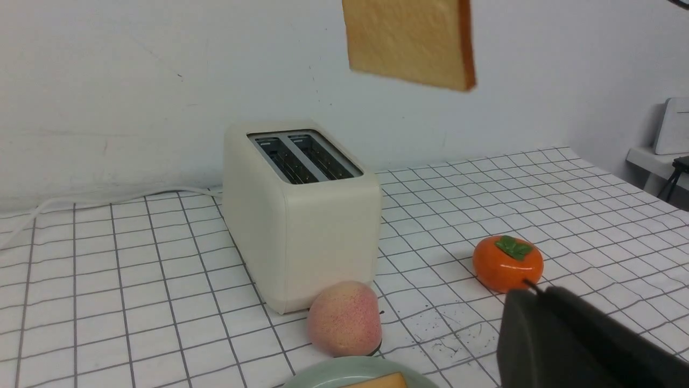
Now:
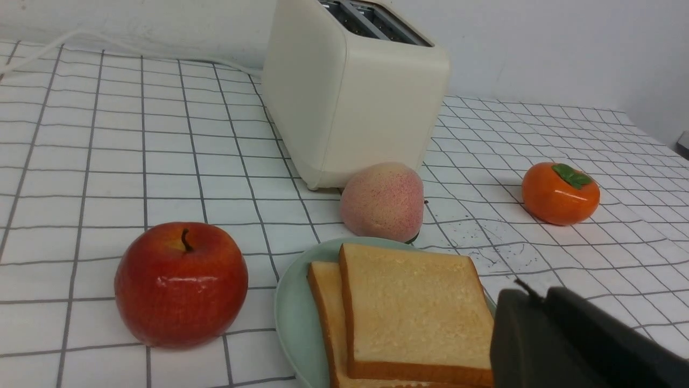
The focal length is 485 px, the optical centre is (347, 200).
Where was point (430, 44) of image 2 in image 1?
[361, 170]
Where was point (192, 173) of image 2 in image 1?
[170, 323]
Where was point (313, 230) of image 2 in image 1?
[286, 359]
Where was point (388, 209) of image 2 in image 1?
[347, 331]
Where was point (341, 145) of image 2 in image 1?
[297, 276]
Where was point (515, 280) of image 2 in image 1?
[476, 365]
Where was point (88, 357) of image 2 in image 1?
out of view
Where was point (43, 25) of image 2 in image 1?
[16, 193]
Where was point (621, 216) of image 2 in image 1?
[571, 267]
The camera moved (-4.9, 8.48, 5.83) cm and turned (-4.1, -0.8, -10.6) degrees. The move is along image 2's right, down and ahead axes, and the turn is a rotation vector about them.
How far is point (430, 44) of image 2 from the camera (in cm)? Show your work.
In image 1: (361, 170)
Lens distortion: small
Corrected for the turn = (361, 170) rotated by (4.1, 0.8, 10.6) degrees = (376, 139)
Parallax in y = 139 - 44 = 95 px
Pixels from centre = 139 - 200 = -61 px
Depth = (focal length * move down - pixels from centre * move ahead) / parallax = (485 * 8.48 - (-61) * 5.83) / 95 = (4112.8 - (-355.63)) / 95 = 4468.43 / 95 = 47.0 cm
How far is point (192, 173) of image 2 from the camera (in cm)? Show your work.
In image 1: (170, 323)
Lens distortion: small
Corrected for the turn = (170, 323) rotated by (4.1, 0.8, 10.6) degrees = (164, 253)
Parallax in y = 253 - 173 = 80 px
Pixels from centre = 253 - 200 = 53 px
Depth = (focal length * move down - pixels from centre * move ahead) / parallax = (485 * 8.48 - 53 * 5.83) / 80 = (4112.8 - 308.99) / 80 = 3803.81 / 80 = 47.5 cm
